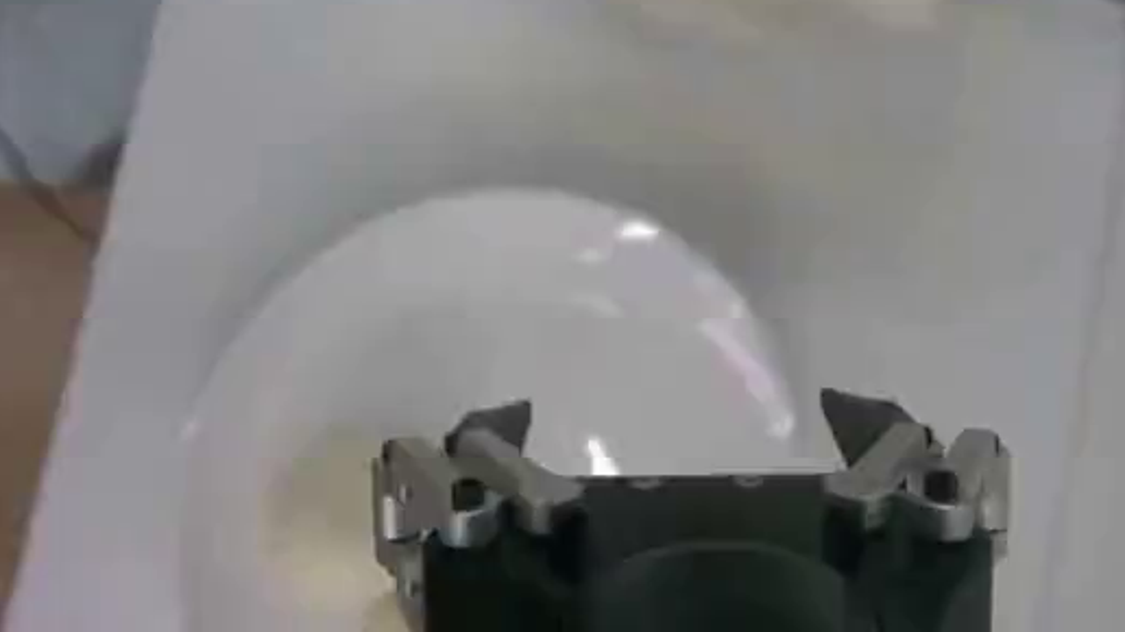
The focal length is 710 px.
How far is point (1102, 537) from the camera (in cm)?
49.2
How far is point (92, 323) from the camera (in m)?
0.325
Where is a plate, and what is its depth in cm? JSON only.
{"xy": [489, 332], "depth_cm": 36.8}
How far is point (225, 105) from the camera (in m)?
0.341
